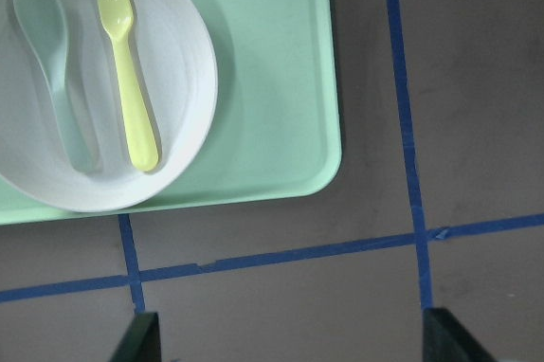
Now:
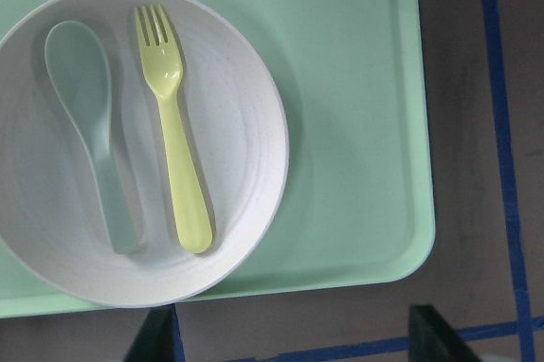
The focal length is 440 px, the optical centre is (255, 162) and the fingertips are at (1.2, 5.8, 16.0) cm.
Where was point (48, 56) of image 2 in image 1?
[17, 4]
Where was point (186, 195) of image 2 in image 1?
[136, 123]
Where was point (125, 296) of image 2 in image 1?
[86, 203]
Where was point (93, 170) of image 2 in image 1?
[52, 101]
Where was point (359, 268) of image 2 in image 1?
[282, 186]
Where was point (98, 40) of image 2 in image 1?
out of view
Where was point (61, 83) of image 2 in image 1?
[28, 27]
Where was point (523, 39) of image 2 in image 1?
out of view
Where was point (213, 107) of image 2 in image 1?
[159, 49]
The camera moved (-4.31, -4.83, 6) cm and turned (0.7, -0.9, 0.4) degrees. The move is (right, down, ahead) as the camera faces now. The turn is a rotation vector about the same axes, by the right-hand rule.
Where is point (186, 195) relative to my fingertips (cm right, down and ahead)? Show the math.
In image 1: (136, 123)
Lens distortion: small
With the camera's turn undone = (136, 123) rotated by (-0.7, 0.9, -0.4) degrees = (143, 129)
Parallax in y = 129 - 195 = -66 px
Pixels from centre = 129 - 162 = -33 px
Depth = (focal length × move down - pixels from centre × move ahead) / parallax = (440 × (-4.83) - (-33) × 6) / (-66) = (-2125.2 - (-198)) / (-66) = -1927.2 / (-66) = 29.2 cm
Right of the camera = (x - centre x) × depth / focal length = (186 - 255) × 29.2 / 440 = -4.6 cm
Down from the camera = (y - centre y) × depth / focal length = (195 - 162) × 29.2 / 440 = 2.2 cm
Offset = (right, down, depth) - fingertips = (-4.6, 2.2, 29.2) - (1.2, 5.8, 16.0) = (-5.8, -3.6, 13.2) cm
Would the fingertips close on that exact spot? no
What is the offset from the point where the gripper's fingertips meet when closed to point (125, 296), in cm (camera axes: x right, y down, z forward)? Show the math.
In image 1: (86, 203)
Lens distortion: small
With the camera's turn undone = (86, 203) rotated by (-0.7, 0.9, -0.4) degrees = (94, 209)
Parallax in y = 209 - 296 = -87 px
Pixels from centre = 209 - 162 = 47 px
Depth = (focal length × move down - pixels from centre × move ahead) / parallax = (440 × (-4.83) - 47 × 6) / (-87) = (-2125.2 - 282) / (-87) = -2407.2 / (-87) = 27.7 cm
Right of the camera = (x - centre x) × depth / focal length = (125 - 255) × 27.7 / 440 = -8.2 cm
Down from the camera = (y - centre y) × depth / focal length = (296 - 162) × 27.7 / 440 = 8.4 cm
Offset = (right, down, depth) - fingertips = (-8.2, 8.4, 27.7) - (1.2, 5.8, 16.0) = (-9.4, 2.6, 11.7) cm
Would the fingertips close on that exact spot? no
